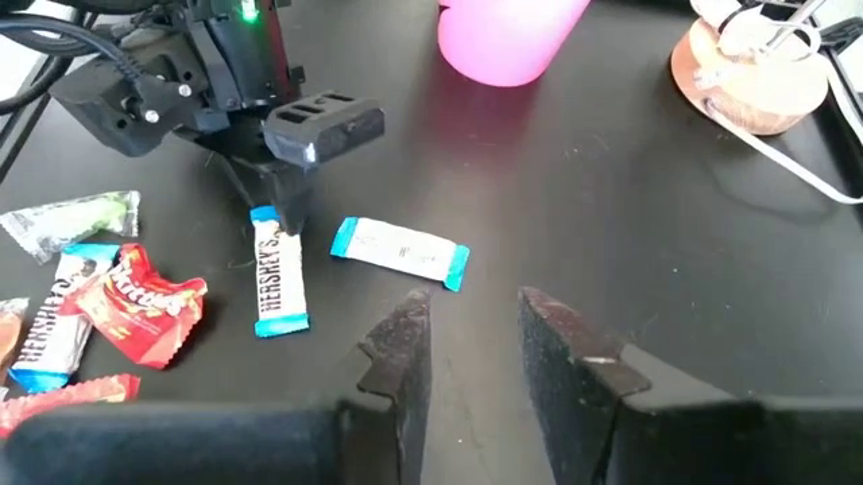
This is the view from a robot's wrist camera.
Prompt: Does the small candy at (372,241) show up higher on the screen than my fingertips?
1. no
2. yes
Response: 2

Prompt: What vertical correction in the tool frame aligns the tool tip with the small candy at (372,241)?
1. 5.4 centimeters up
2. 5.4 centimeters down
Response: 2

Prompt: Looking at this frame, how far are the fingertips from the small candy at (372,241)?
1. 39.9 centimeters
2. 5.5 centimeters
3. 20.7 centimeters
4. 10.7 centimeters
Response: 3

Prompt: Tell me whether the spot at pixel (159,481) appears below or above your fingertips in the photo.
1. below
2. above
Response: 1

